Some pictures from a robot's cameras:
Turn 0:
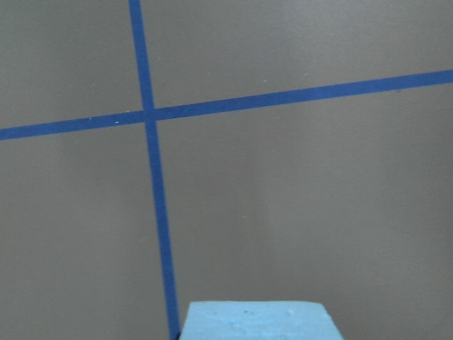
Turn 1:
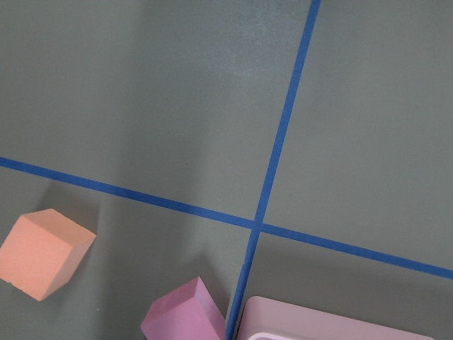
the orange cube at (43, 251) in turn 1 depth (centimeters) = 31.0
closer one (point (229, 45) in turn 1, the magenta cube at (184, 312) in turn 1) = magenta cube at (184, 312) in turn 1
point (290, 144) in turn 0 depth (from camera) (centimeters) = 25.7
